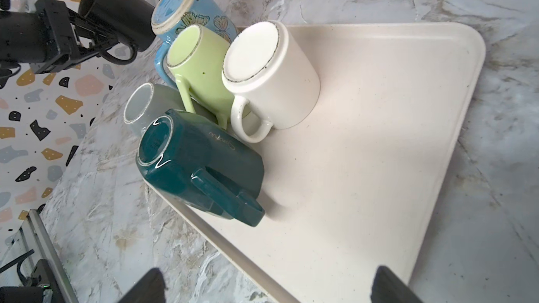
in-plane offset from the gripper axis to the blue butterfly mug at pixel x=187, y=7: 10.2 centimetres to the left, 7.4 centimetres up
lateral move to align with the tray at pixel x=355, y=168: 7.7 centimetres to the right
camera depth of the tray: 23.6 centimetres
the teal mug at pixel x=193, y=160 offset left or right of the gripper: 6.6 centimetres to the left
